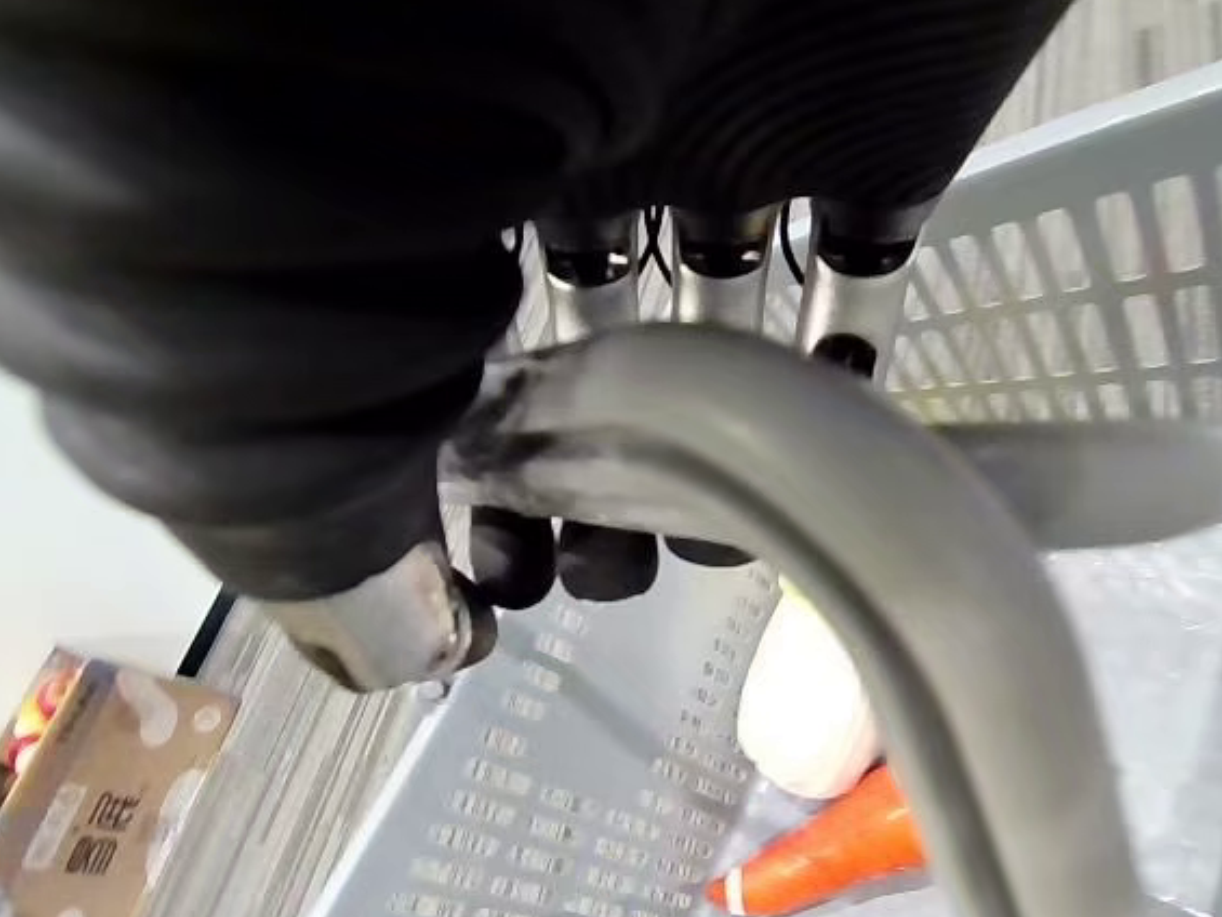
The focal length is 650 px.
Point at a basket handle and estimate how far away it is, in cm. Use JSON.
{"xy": [829, 481], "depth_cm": 6.7}
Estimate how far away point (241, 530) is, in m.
0.066
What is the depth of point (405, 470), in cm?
6.9
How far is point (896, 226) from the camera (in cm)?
10.2
